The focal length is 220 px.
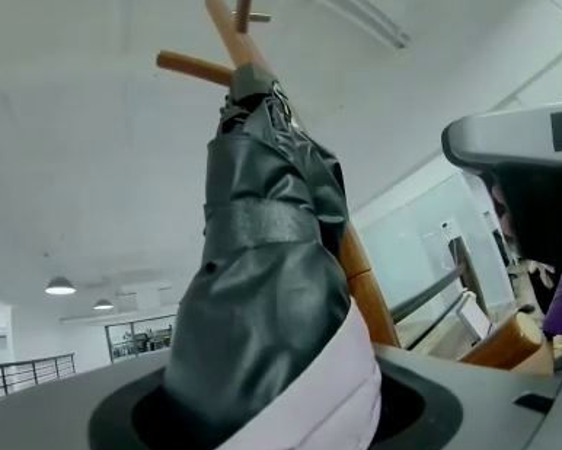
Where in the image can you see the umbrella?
(255, 297)

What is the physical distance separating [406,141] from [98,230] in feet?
17.728

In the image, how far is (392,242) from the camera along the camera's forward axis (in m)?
4.300

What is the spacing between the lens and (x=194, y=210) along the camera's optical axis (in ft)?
14.096

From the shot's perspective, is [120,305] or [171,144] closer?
[171,144]

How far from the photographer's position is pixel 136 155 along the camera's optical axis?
2682 millimetres

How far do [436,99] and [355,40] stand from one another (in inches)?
44.03

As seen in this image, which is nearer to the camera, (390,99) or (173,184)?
(390,99)

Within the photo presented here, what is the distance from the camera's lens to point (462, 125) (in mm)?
95

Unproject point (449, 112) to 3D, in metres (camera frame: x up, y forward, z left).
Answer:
(1.168, 1.814, -1.728)

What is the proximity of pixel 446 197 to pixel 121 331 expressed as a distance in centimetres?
823.9

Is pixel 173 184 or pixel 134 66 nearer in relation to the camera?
pixel 134 66

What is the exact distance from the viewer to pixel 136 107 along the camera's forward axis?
207.4 centimetres

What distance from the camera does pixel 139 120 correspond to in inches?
88.31

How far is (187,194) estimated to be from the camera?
3824 mm

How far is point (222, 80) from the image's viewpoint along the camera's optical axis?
0.571ft

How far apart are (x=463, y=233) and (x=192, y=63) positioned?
4545 millimetres

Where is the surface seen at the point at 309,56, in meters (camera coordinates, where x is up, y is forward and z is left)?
(1.934, 2.159, -0.329)
